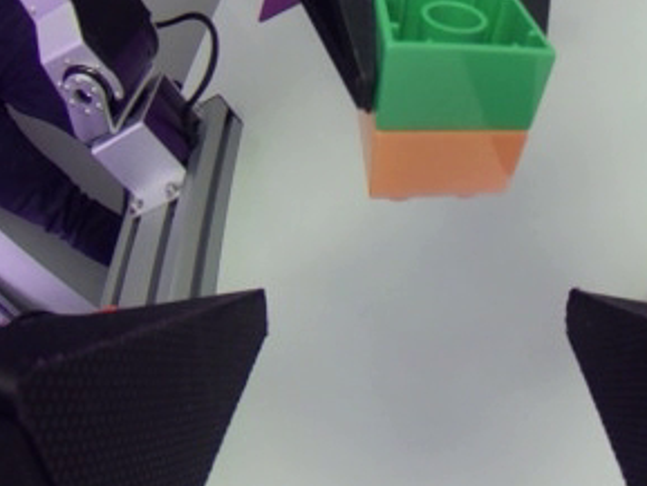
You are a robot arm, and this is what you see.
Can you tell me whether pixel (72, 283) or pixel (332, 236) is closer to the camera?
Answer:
Pixel (332, 236)
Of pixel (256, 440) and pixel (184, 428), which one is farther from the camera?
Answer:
Pixel (256, 440)
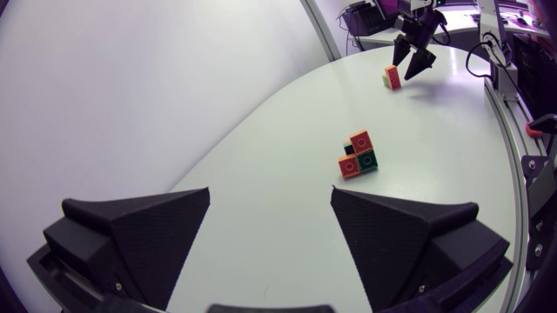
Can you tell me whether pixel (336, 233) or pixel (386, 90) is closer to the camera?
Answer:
Pixel (336, 233)
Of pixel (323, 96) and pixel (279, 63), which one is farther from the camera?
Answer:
Pixel (279, 63)
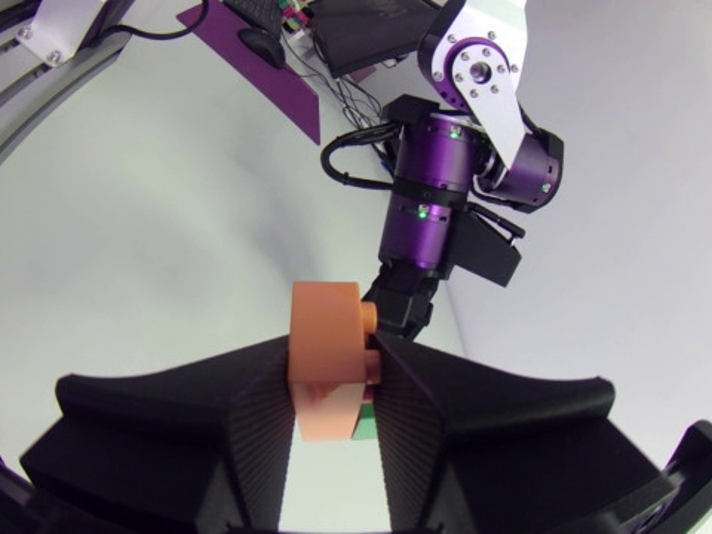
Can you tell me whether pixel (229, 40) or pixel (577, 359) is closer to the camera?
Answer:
Pixel (229, 40)
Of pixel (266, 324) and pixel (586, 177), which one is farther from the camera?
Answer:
Pixel (586, 177)
